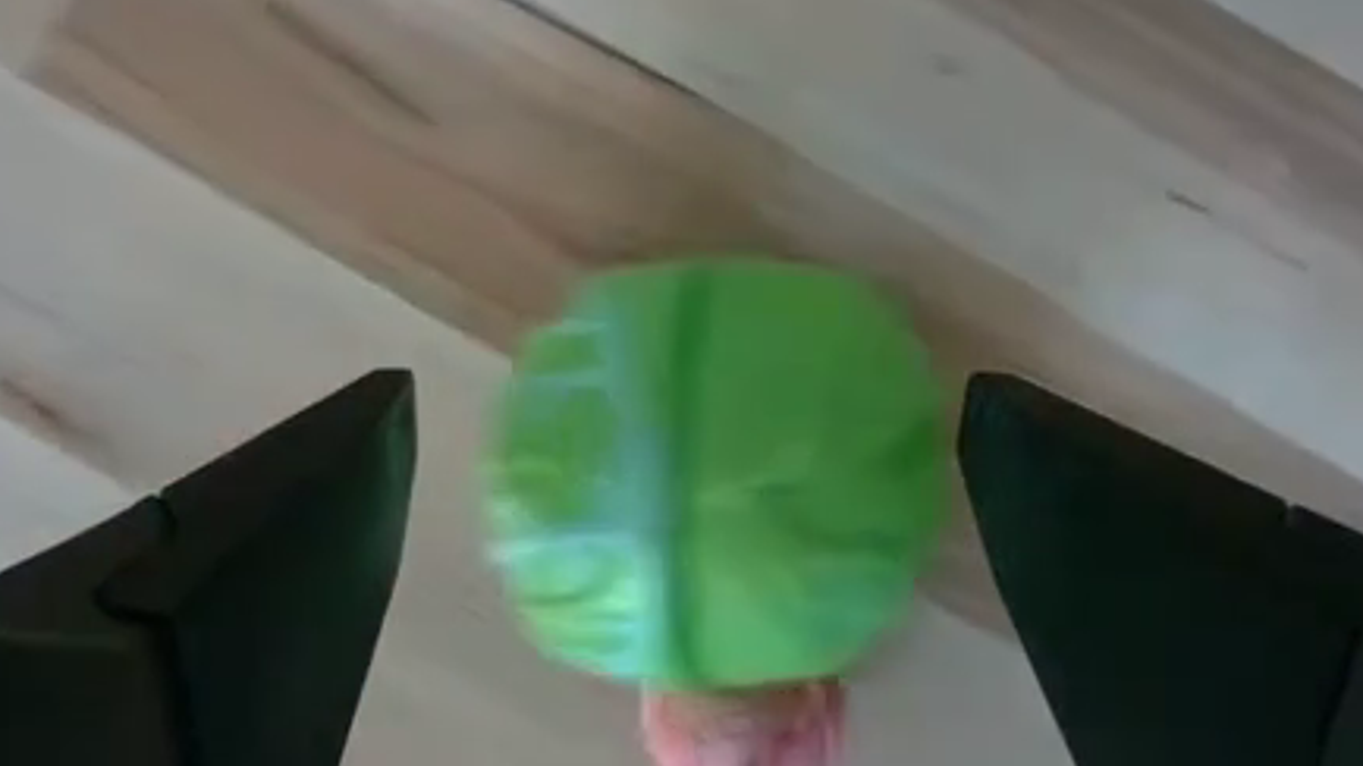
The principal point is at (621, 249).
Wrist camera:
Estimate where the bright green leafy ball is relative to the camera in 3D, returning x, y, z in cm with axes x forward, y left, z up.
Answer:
(9.9, -0.8, -2.0)
